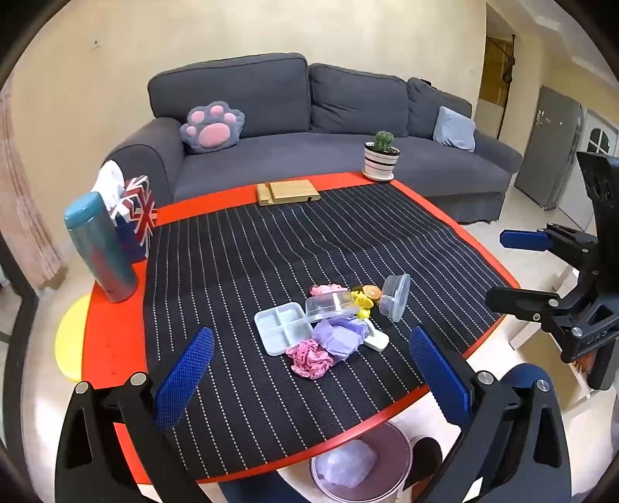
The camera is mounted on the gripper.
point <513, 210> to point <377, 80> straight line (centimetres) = 187.6
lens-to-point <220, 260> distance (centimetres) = 34.7
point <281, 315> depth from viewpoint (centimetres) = 27.7
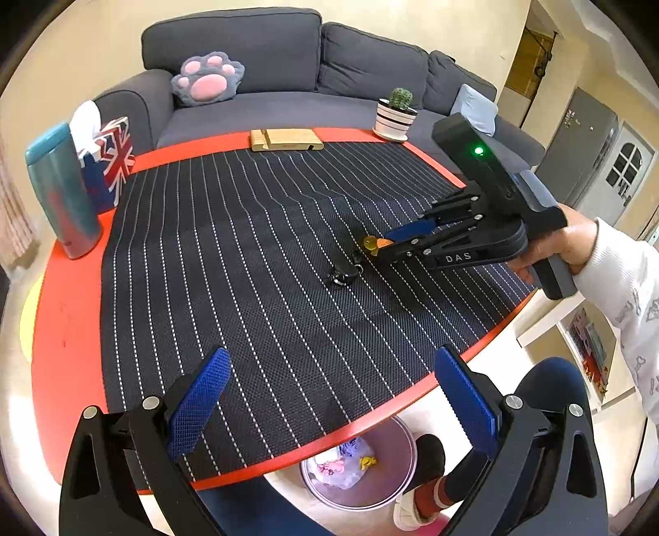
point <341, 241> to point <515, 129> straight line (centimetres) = 188.4
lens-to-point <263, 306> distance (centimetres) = 20.8
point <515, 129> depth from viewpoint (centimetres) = 120.4
